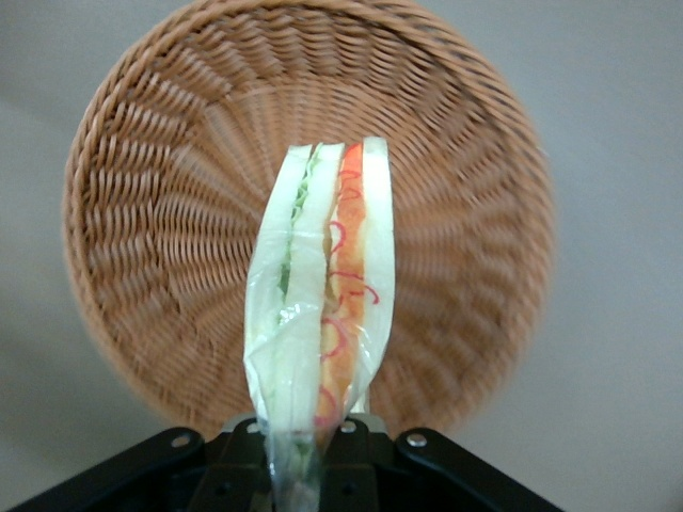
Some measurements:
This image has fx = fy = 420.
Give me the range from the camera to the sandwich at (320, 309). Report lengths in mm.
144 mm
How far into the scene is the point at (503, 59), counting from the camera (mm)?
264 mm
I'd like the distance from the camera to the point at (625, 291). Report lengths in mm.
287 mm
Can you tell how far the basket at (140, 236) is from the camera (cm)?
28.8 cm
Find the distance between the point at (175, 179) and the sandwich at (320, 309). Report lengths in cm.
19.2 cm
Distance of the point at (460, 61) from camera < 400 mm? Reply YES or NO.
YES
